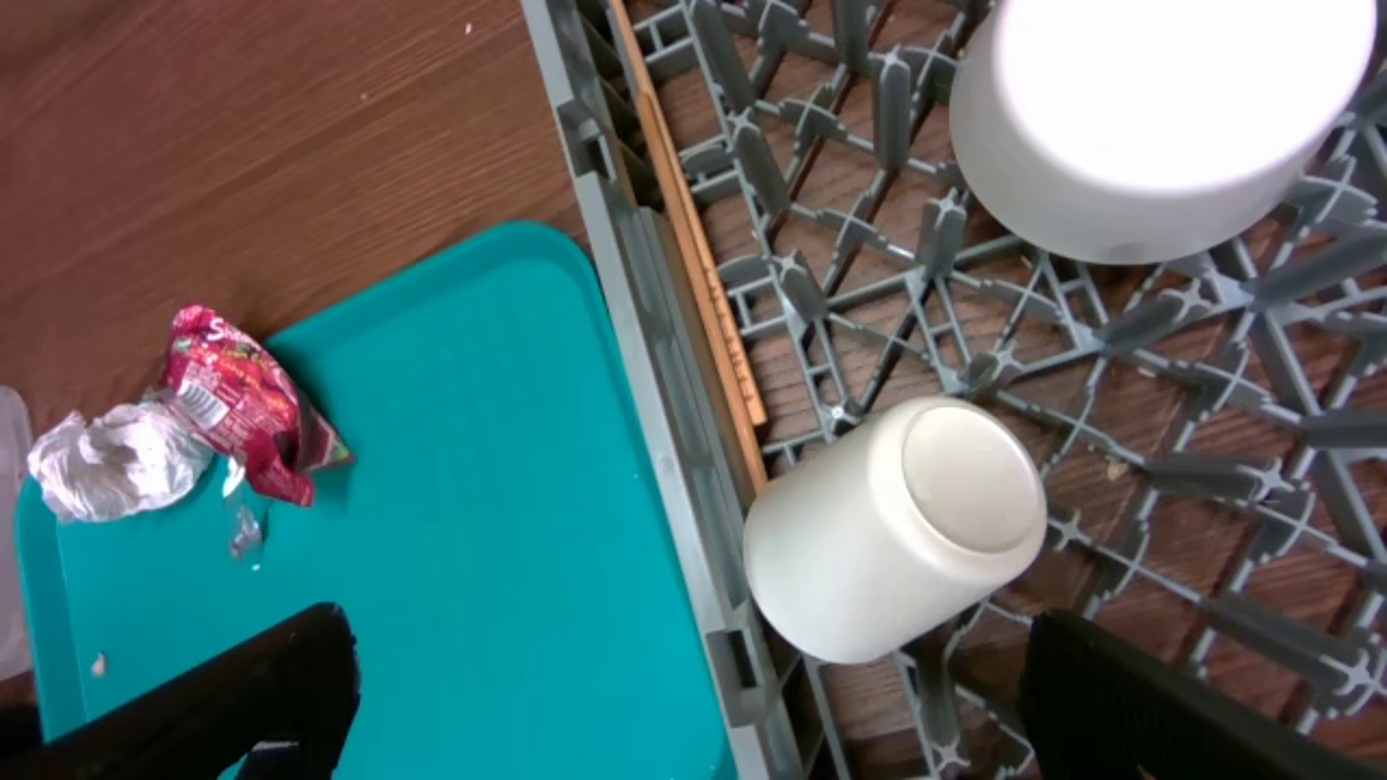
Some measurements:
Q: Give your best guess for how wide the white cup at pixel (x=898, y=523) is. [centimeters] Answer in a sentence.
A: To fit around the white cup at pixel (x=898, y=523), the fingers should spread 5.8 centimeters.
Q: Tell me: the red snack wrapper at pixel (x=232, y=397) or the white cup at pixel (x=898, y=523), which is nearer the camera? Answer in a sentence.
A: Measured from the camera, the closer of the red snack wrapper at pixel (x=232, y=397) and the white cup at pixel (x=898, y=523) is the white cup.
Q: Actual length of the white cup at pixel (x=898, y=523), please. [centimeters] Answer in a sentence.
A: The length of the white cup at pixel (x=898, y=523) is about 9.1 centimeters.
